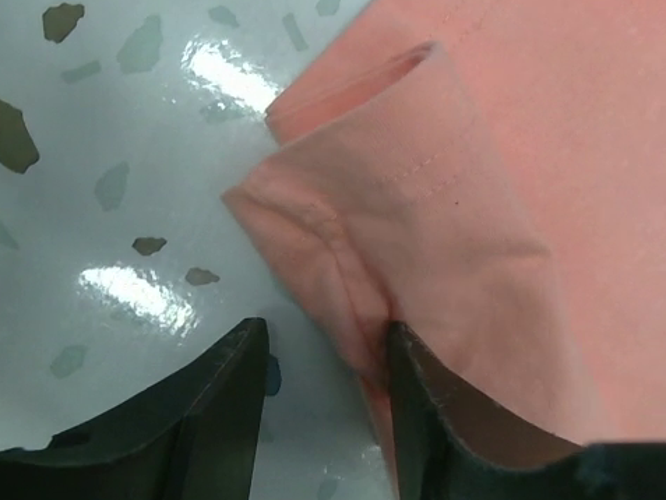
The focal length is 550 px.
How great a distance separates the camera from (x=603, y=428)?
6.16 inches

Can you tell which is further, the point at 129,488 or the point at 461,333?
the point at 461,333

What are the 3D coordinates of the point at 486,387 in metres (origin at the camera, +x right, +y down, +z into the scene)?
(0.041, 0.037, 0.145)

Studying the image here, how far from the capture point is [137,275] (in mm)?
150

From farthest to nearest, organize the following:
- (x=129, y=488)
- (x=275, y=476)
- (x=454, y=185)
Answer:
1. (x=275, y=476)
2. (x=454, y=185)
3. (x=129, y=488)

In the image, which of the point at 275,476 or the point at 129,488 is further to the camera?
the point at 275,476

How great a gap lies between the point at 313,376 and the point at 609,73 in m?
0.121

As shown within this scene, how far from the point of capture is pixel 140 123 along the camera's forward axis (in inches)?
5.80

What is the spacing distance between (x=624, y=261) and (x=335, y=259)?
8.5 centimetres

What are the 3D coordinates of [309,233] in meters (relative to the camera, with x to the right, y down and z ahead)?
(-0.006, -0.004, 0.144)

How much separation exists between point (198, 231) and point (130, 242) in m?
0.019

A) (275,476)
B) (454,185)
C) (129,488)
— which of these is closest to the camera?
(129,488)

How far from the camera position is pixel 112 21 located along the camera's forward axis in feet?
0.476

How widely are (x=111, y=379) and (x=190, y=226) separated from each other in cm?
4.7

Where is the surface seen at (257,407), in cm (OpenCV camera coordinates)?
(-1.8, 3.7, 12.9)

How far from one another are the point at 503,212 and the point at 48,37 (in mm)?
128

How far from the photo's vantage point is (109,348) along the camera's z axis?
15.1 cm

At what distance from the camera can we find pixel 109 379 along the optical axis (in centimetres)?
15.2

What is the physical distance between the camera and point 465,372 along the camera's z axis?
146mm

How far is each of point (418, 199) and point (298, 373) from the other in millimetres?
60

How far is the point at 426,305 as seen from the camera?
0.144m

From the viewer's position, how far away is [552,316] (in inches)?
5.67

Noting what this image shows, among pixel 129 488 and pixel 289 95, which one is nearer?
pixel 129 488
